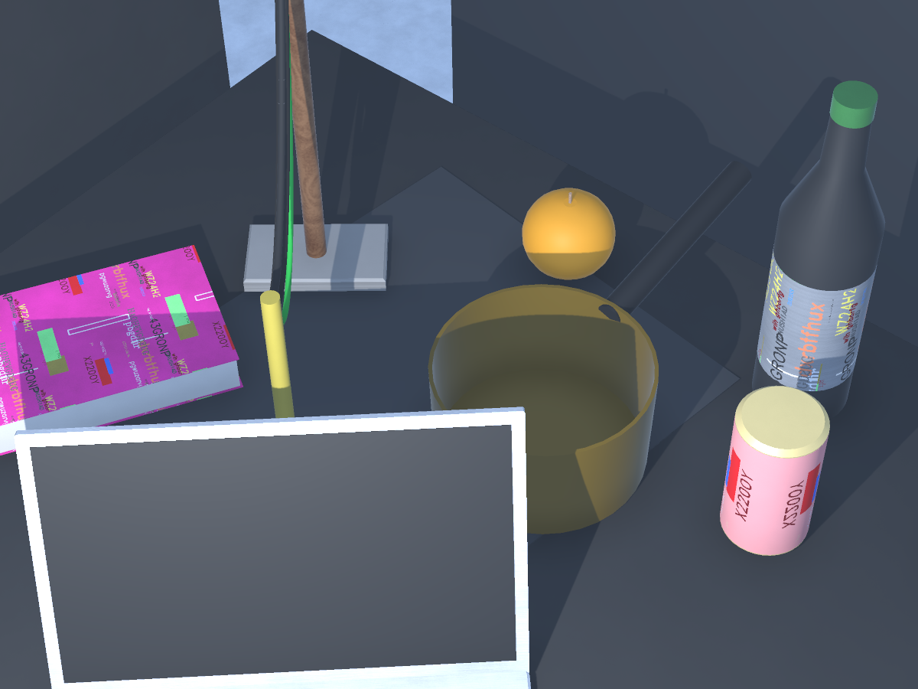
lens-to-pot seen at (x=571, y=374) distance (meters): 1.5
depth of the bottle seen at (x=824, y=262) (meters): 1.3
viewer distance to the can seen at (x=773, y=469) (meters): 1.3
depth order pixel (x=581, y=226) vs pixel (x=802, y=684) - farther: pixel (x=581, y=226)
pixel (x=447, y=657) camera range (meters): 1.3
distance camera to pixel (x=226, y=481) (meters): 1.2
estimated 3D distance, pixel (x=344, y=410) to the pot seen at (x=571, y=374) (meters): 0.2
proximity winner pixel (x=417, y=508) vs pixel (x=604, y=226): pixel (x=417, y=508)
